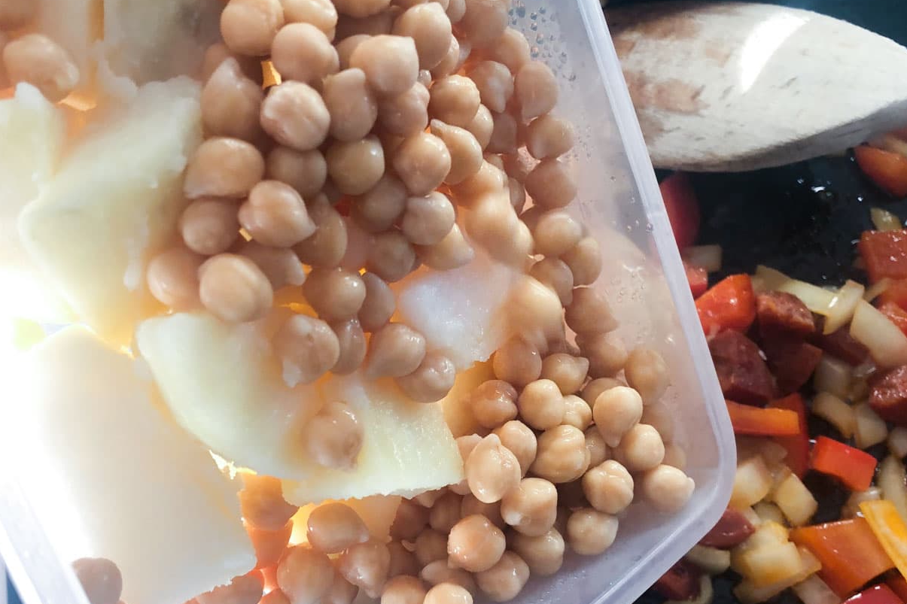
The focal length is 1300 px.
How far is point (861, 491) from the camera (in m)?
0.26
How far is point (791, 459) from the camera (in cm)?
25.7
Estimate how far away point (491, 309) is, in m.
0.19
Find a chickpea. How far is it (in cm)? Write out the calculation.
Position in the image: (230, 103)
Edges: (227, 59), (234, 137)
Size in pixels = √((234 - 227)² + (137 - 59)²) = 78 px
True size ≈ 1.0 cm
Distance = focal length · true size / size in pixels = 1300 · 1.0 / 78 = 16.7 cm
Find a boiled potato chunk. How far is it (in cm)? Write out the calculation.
Position in the image: (127, 478)
Edges: (38, 345), (204, 590)
Size in pixels = √((204 - 38)² + (590 - 345)²) = 296 px
True size ≈ 3.8 cm
Distance = focal length · true size / size in pixels = 1300 · 3.8 / 296 = 16.7 cm
